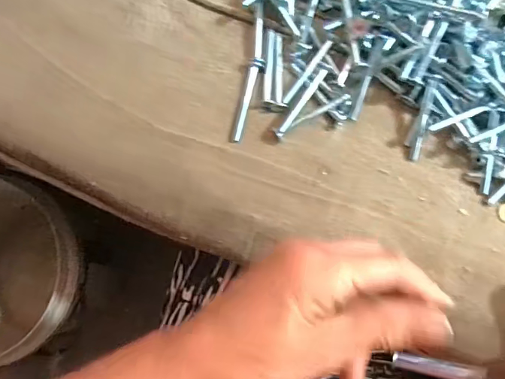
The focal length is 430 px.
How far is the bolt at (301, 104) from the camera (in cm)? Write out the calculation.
Edges: (325, 70), (277, 137)
Actual size ≈ 5.7 cm
Apparent size = √((325 − 277)² + (137 − 70)²) = 82 px
Depth = focal length × actual size / apparent size = 430 × 5.7 / 82 = 29.9 cm
